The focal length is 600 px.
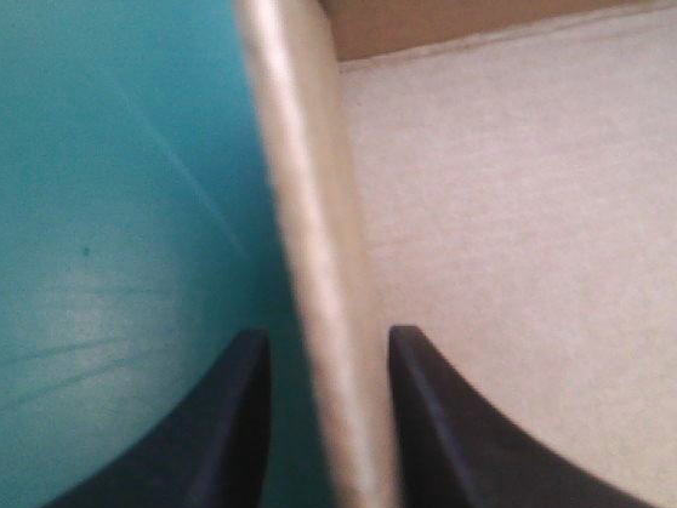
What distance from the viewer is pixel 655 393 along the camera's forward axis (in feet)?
0.458

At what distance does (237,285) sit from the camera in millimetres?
158

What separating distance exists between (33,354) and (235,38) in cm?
9.8

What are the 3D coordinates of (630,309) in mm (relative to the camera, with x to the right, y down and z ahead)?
(65, 12, 137)

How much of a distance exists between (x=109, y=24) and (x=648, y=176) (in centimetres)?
13.1

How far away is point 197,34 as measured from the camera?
0.144 m

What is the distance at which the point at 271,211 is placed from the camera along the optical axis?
15.4 centimetres

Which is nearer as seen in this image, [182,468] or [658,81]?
[182,468]

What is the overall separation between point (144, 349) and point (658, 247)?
127 millimetres

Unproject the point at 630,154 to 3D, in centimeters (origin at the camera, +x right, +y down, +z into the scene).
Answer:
(6.5, -2.2, 13.5)

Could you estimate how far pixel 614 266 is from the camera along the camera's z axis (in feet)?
0.448

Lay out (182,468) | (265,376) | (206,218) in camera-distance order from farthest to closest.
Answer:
(206,218) > (265,376) > (182,468)

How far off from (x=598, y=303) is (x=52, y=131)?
137 mm

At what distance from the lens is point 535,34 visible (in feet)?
0.432

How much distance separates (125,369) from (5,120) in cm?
7.1

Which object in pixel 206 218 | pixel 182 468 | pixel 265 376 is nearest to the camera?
pixel 182 468

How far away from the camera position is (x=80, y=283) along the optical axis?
157 mm

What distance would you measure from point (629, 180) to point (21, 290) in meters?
0.151

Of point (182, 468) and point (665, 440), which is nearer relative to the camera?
point (182, 468)

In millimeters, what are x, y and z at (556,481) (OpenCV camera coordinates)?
(24, 25, 69)

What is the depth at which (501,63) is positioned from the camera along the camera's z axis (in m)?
0.133

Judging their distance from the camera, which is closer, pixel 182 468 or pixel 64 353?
pixel 182 468

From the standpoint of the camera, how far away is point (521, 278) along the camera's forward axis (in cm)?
13.7
